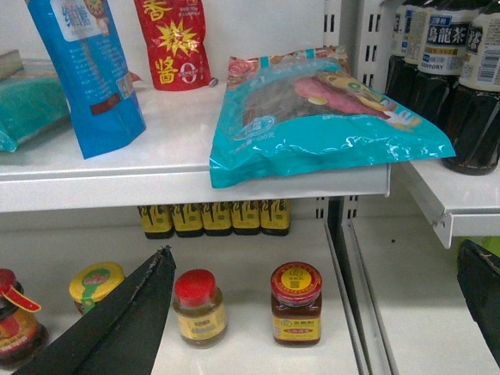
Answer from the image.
Q1. Can you tell me how I should move the hand, sideways, vertically and forward or back, to get to the teal snack bag at (x=65, y=1)?
A1. Looks like 7.5 inches to the left, 2.2 inches up and 10.2 inches forward.

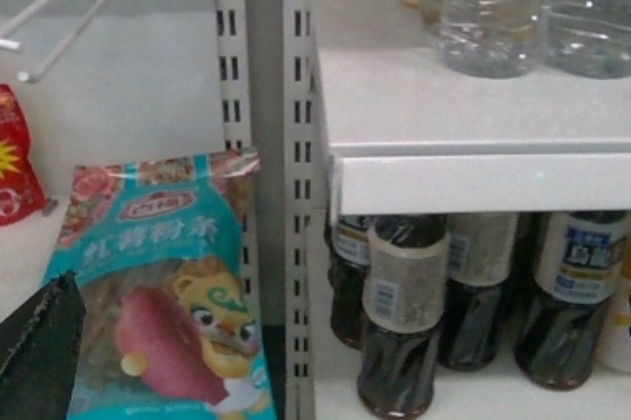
Q2. Can you tell me how I should move the hand, sideways, vertically and forward or back, to get to the teal snack bag at (x=171, y=402)?
A2. Looks like 3.4 inches to the left, 11.9 inches down and 8.9 inches forward.

